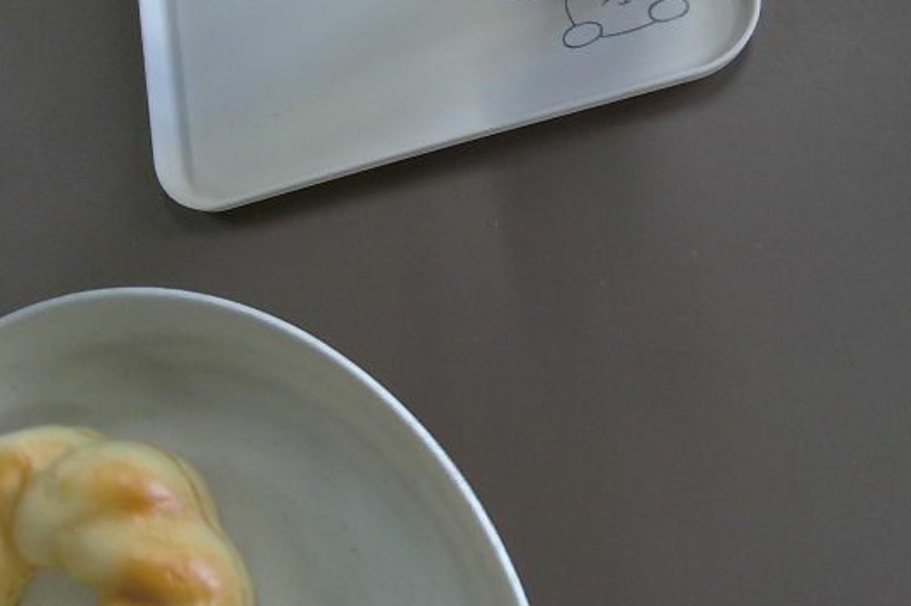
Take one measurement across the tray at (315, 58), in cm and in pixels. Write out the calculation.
Physical span ≈ 29.4 cm
Edge pixels: (145, 73), (712, 73)
Apparent span = 712 − 145 = 567 px
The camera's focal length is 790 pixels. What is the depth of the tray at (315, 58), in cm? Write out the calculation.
Depth = focal length × physical span / apparent span = 790 × 29.4 / 567 = 41.0 cm
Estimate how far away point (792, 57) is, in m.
0.35
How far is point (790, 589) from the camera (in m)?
0.32
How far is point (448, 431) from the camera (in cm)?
36.2
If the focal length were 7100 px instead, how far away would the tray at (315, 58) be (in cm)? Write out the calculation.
Depth = focal length × physical span / apparent span = 7100 × 29.4 / 567 = 368.1 cm
